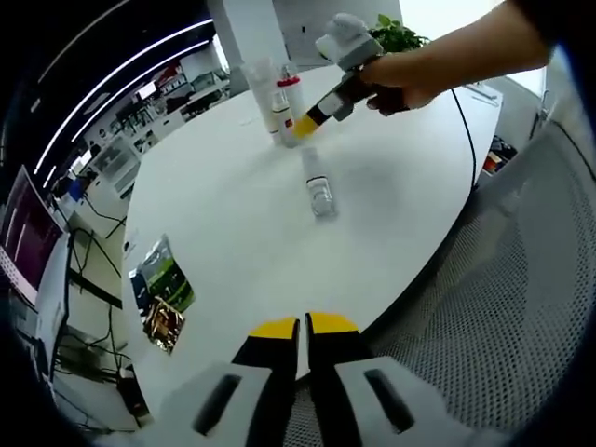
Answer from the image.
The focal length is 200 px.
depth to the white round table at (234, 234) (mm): 259
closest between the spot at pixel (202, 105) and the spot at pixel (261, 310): spot at pixel (261, 310)
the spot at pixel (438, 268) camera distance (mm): 174
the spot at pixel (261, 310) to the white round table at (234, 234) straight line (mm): 116
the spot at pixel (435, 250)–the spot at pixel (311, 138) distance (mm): 310
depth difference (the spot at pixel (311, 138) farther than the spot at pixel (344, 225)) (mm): 144
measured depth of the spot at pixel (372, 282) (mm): 182
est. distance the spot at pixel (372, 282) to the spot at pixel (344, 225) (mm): 77
